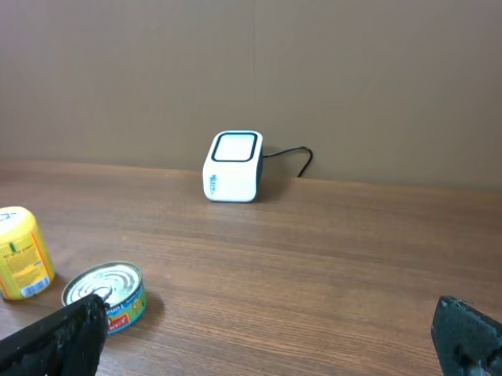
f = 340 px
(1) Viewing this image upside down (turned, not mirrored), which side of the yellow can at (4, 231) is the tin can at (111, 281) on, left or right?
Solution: Left.
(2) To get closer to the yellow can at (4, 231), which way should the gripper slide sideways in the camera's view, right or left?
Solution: Left.
